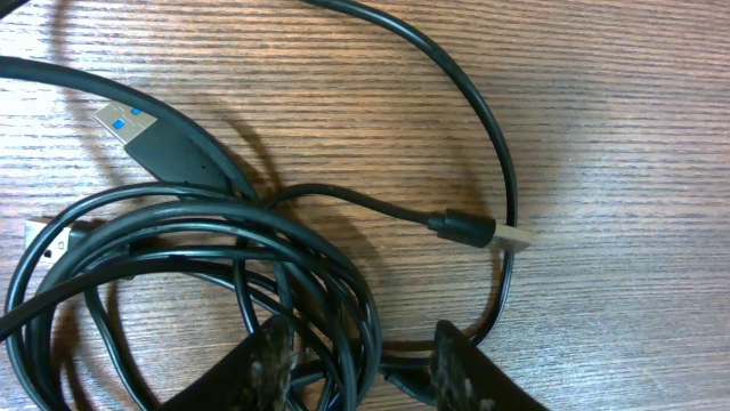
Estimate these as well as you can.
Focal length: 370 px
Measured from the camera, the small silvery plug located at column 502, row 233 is 12.5 centimetres away.
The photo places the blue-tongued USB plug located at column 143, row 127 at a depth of 10.6 centimetres.
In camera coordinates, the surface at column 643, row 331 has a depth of 15.7 centimetres.
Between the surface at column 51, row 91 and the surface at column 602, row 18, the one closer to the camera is the surface at column 51, row 91.
